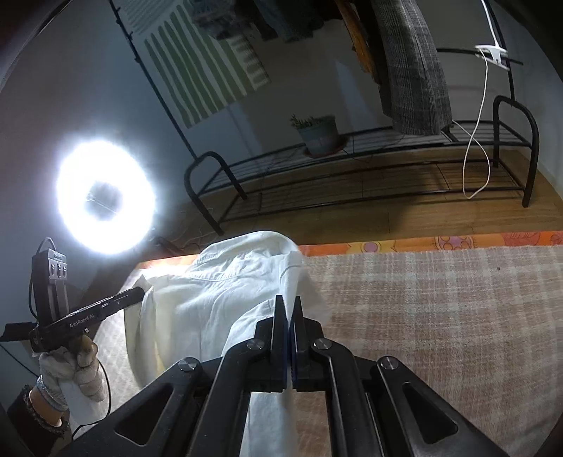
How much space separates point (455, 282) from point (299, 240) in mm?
691

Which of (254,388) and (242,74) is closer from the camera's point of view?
(254,388)

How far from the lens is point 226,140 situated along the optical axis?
1256mm

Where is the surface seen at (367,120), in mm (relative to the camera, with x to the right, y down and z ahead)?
(445, -665, 946)

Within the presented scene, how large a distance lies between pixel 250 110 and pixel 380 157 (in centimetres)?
77.7

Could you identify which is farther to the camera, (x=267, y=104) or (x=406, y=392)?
(x=267, y=104)

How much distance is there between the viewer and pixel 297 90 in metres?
0.933

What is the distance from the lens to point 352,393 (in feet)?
0.175

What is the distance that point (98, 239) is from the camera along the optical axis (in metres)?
0.409

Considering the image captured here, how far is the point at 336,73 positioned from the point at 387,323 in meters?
1.134

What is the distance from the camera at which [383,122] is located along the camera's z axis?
92.5 centimetres

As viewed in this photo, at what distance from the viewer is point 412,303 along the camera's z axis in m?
0.180

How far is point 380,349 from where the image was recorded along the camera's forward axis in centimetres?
16.4

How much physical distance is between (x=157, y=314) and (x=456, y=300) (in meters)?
0.311

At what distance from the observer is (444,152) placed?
77.8 centimetres

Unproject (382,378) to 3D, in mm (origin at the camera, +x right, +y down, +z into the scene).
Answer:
(35, 46, 60)

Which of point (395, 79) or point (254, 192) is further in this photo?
point (254, 192)
